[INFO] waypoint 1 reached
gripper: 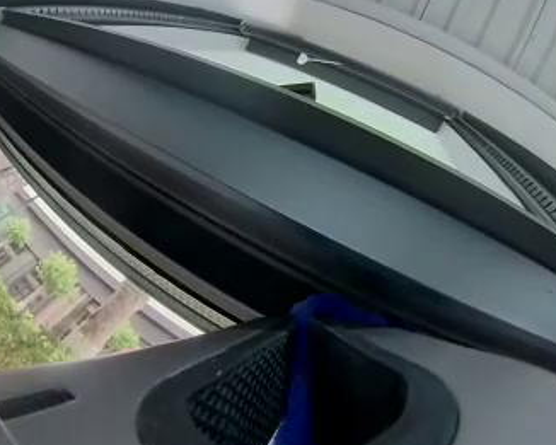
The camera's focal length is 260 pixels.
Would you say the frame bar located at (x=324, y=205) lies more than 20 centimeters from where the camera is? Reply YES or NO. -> NO
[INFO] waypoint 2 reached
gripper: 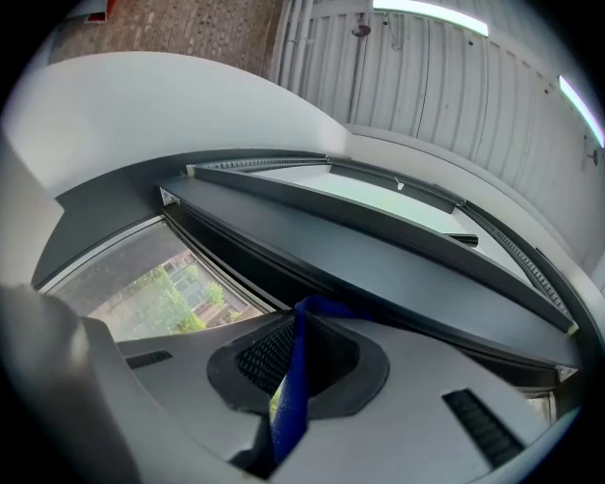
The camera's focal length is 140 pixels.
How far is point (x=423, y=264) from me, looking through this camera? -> approx. 9.9 centimeters
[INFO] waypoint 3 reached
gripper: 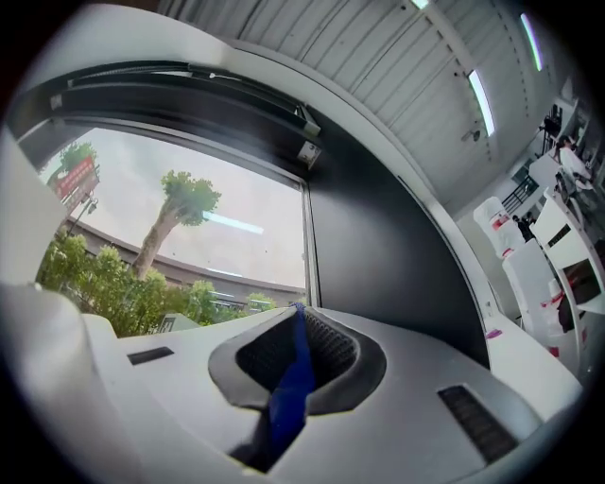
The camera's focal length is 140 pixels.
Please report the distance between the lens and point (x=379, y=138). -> approx. 157.6 centimeters
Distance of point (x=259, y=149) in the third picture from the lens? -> approx. 23.5 centimeters
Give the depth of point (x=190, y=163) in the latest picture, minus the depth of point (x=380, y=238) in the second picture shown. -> 6.9 centimeters
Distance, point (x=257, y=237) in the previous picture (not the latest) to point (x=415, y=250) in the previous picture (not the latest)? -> approx. 13.7 centimeters
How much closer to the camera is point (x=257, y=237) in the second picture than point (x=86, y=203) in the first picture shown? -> 2.3 centimeters
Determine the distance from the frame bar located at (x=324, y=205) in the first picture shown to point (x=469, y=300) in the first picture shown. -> approx. 7.2 centimeters
